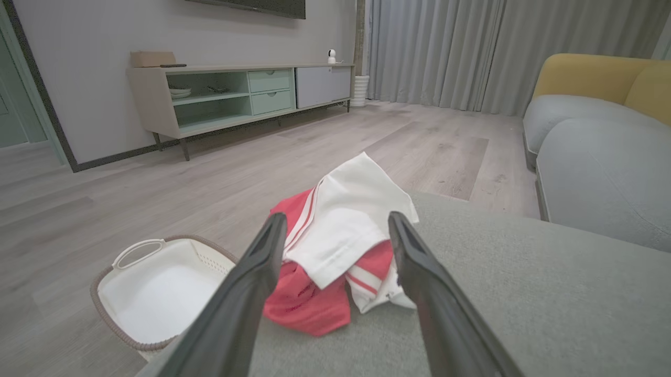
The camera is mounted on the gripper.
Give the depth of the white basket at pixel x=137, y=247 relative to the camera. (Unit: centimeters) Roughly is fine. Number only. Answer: 59
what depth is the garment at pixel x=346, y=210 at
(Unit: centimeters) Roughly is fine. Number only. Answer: 25
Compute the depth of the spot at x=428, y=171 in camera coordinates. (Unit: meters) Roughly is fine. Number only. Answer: 1.44
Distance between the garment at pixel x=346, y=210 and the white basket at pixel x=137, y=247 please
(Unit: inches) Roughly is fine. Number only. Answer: 23
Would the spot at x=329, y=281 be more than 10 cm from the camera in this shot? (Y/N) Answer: Y
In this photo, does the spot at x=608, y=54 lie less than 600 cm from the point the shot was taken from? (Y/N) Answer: Y
